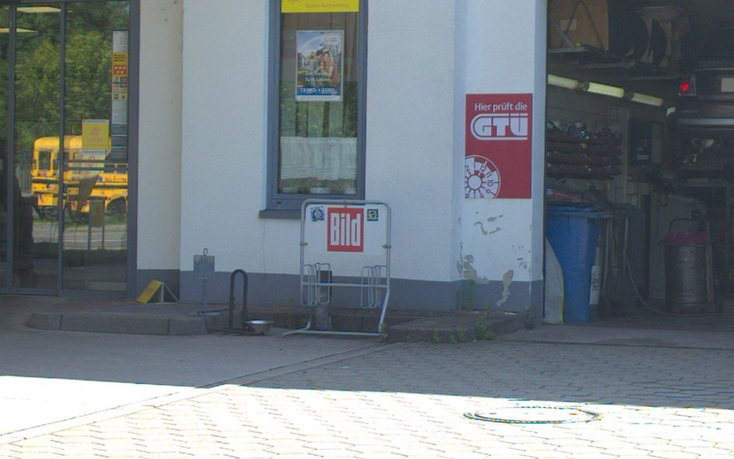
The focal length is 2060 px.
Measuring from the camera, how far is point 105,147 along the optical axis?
23.6 m

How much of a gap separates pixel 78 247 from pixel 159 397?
1249cm

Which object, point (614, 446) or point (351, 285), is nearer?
point (614, 446)

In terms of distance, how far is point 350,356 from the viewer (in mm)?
13978

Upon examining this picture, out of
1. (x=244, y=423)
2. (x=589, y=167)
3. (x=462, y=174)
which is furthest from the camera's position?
(x=589, y=167)

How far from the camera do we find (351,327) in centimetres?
1653

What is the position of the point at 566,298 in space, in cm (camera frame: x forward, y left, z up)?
(1842, -178, -61)

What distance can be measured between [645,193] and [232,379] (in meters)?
7.99

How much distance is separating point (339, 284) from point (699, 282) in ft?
14.4

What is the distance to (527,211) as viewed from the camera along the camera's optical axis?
1789 centimetres

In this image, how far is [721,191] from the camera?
933 inches

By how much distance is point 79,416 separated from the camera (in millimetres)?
10918

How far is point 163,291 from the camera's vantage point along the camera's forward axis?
17.9m

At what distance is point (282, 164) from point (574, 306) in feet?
9.49

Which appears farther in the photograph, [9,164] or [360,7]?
[9,164]

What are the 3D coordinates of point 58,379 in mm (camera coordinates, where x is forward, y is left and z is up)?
(12547, 1882, -905)

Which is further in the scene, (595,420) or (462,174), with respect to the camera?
(462,174)

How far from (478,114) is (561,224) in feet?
4.06

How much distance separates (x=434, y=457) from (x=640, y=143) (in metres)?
13.4

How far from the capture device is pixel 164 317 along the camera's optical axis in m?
17.0

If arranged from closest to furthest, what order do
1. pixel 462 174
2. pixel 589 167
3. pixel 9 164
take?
pixel 462 174 < pixel 589 167 < pixel 9 164

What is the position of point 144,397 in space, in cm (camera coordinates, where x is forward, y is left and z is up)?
(1165, 126, -94)

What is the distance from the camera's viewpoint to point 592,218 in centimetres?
1849
